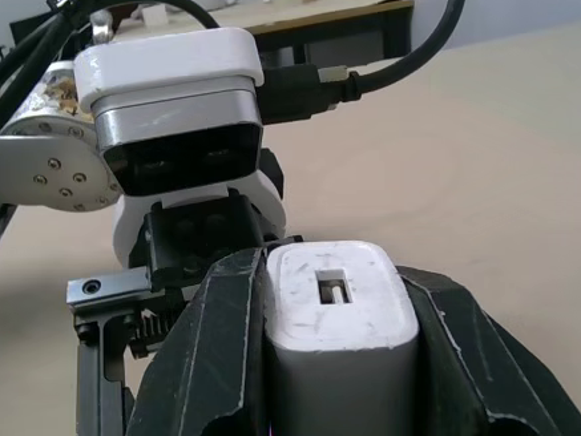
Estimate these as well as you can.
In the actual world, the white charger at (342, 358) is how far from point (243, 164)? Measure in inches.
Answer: 4 in
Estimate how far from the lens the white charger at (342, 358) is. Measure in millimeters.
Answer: 70 mm
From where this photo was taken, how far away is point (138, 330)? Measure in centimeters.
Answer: 16 cm
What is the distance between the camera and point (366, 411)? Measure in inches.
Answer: 3 in
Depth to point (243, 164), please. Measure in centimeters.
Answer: 17 cm
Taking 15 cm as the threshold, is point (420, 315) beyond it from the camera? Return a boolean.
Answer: false
